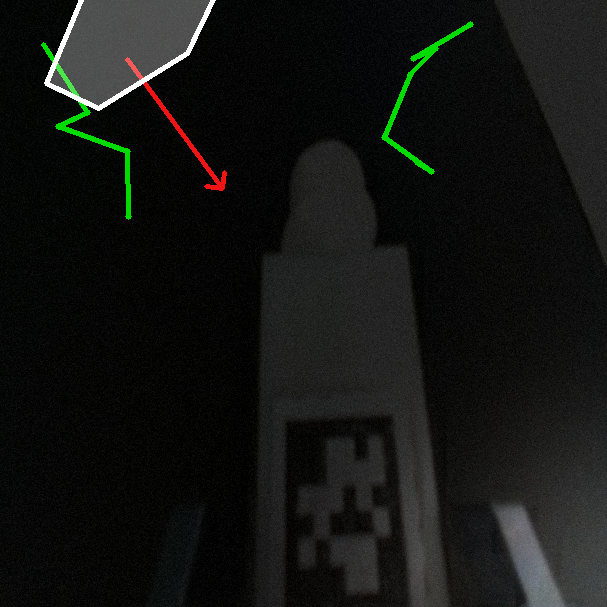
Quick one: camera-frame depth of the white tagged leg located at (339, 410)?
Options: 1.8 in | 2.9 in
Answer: 2.9 in
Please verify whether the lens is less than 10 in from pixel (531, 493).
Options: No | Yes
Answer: Yes
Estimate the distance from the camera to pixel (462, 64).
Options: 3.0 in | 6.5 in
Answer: 6.5 in
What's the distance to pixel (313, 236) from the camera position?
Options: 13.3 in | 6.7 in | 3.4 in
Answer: 3.4 in
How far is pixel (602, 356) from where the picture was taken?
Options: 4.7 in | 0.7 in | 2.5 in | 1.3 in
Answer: 4.7 in
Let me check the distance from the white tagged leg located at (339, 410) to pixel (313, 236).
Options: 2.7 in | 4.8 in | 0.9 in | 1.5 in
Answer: 0.9 in
